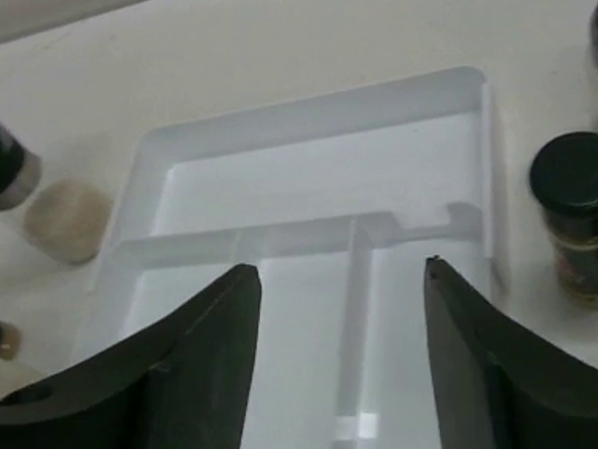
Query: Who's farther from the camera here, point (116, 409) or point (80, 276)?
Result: Point (80, 276).
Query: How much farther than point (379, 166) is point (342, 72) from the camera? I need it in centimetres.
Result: Approximately 6.4 centimetres.
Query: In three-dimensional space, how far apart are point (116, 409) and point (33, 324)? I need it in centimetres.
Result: Approximately 46.3 centimetres.
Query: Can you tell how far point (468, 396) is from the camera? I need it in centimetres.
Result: Approximately 9.0 centimetres.
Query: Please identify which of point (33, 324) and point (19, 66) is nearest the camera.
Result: Point (33, 324).
